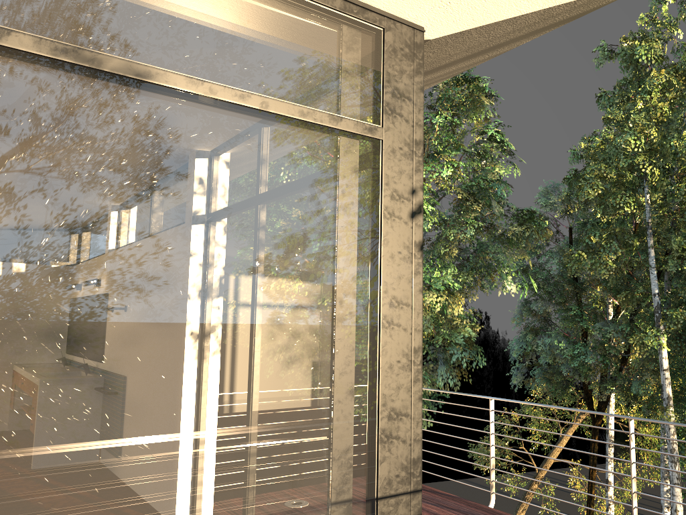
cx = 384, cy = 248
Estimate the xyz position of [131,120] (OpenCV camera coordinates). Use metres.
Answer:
(-0.72, -0.37, 1.69)

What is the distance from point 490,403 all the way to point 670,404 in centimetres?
970

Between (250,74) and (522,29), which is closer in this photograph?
(250,74)

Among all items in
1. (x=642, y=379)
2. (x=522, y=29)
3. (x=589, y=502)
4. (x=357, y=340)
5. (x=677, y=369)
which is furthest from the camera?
(x=589, y=502)

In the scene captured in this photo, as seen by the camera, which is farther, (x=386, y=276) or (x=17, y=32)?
(x=386, y=276)

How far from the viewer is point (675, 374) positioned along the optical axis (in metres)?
14.2

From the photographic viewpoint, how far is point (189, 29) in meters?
1.82

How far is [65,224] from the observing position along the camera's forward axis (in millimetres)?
1568

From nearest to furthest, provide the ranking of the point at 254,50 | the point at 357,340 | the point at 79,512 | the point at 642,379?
the point at 79,512, the point at 254,50, the point at 357,340, the point at 642,379

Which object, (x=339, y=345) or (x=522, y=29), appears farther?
(x=522, y=29)

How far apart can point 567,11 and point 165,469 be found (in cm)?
229

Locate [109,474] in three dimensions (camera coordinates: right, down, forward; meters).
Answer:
(-0.73, 0.60, 1.57)

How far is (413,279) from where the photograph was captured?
2.26m

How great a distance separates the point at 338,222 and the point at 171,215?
0.58 metres

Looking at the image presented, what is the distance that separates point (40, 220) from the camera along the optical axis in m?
1.53

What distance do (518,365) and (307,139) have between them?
16859 mm

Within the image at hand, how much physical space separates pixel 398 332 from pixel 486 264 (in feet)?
32.4

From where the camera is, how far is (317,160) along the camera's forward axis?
206 cm

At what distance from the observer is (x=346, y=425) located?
203cm

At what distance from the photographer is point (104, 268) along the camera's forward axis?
5.30 feet

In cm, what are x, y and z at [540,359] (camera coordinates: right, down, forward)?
(488, 344, 1848)

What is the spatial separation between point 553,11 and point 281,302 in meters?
1.65

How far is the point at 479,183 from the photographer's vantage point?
11403 millimetres
